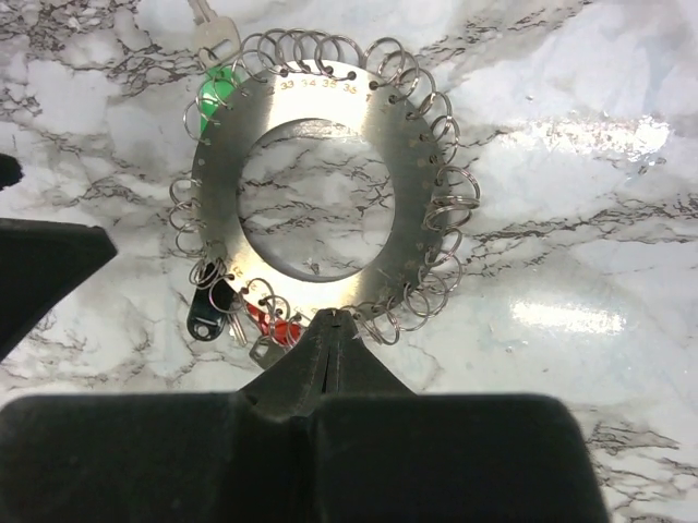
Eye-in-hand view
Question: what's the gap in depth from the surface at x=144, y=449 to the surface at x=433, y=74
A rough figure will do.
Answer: roughly 17 centimetres

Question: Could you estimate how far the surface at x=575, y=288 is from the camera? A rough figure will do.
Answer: roughly 21 centimetres

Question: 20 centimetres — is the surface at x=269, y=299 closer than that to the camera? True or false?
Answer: false

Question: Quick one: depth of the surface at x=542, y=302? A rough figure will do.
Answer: roughly 21 centimetres

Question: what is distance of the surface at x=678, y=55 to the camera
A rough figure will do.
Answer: roughly 18 centimetres

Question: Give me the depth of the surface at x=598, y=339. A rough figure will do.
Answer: roughly 21 centimetres

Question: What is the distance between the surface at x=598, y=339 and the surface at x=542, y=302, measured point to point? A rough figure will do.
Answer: roughly 3 centimetres

